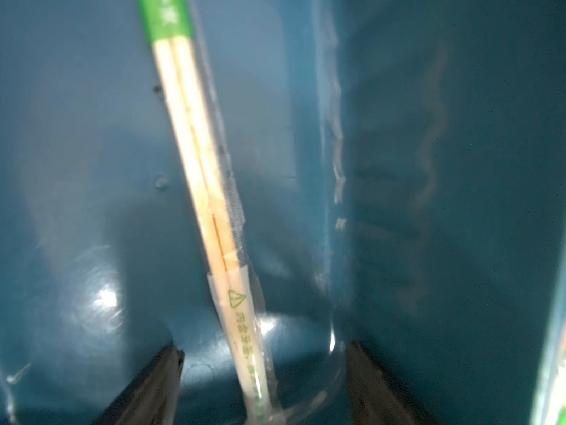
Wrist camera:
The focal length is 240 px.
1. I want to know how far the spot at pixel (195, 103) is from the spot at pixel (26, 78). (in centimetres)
Approx. 4.9 cm
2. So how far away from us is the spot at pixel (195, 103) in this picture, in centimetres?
Approx. 7.6 cm
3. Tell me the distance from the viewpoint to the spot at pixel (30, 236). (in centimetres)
Approx. 7.1 cm
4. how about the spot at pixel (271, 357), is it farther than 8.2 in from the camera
No
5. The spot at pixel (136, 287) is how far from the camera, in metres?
Approx. 0.084 m
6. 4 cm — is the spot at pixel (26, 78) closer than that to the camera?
No
